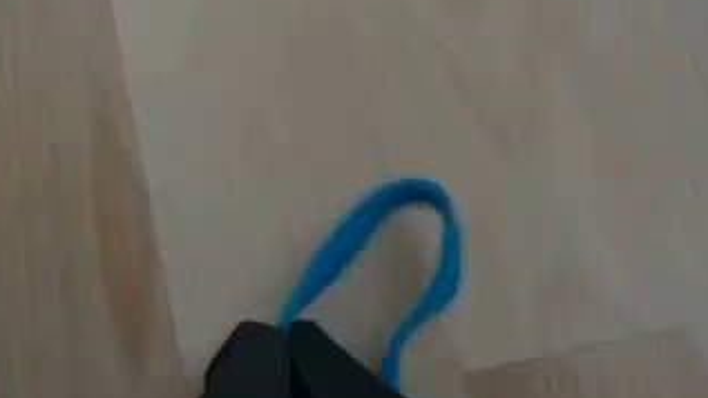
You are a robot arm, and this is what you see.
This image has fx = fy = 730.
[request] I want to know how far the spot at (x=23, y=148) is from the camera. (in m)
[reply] Estimated at 0.108 meters.
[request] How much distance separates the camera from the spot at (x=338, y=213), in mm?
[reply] I'd estimate 119 millimeters.
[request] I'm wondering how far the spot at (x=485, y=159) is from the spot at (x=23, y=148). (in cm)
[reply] It's about 7.8 centimeters.
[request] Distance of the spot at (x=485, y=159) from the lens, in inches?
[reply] Looks like 5.2 inches.
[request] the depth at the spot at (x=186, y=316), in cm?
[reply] I'd say 10.5 centimeters.
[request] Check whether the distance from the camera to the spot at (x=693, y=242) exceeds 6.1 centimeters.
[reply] yes
